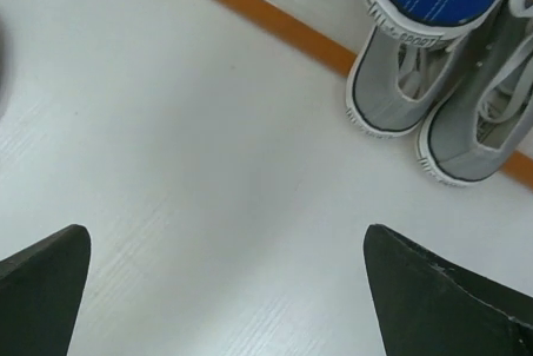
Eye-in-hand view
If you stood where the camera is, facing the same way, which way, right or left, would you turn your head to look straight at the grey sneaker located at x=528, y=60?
Right
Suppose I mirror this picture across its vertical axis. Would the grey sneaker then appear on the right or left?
Left
